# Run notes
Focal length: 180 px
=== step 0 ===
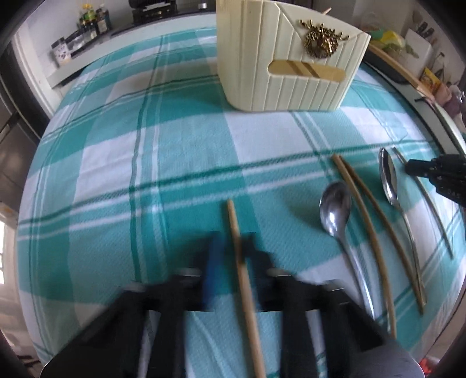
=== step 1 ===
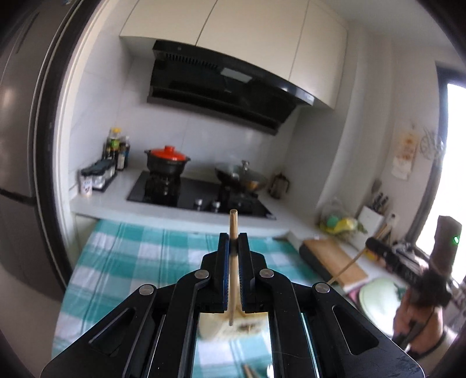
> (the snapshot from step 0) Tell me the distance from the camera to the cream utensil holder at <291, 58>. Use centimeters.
About 12.6 centimeters from the camera.
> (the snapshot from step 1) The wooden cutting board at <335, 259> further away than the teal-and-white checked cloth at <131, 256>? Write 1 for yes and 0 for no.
1
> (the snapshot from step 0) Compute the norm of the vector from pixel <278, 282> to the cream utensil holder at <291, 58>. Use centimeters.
Just about 17.8 centimeters.
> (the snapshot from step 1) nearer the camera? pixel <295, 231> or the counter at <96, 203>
That would be the counter at <96, 203>.
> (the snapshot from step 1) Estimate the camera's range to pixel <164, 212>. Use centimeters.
Somewhere near 69.9 centimeters.
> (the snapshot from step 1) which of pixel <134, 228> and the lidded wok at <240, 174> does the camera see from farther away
That would be the lidded wok at <240, 174>.
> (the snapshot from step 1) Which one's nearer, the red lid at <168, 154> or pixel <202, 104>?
I'd say the red lid at <168, 154>.
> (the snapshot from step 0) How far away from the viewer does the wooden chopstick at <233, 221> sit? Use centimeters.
The wooden chopstick at <233, 221> sits about 13.1 centimeters away.
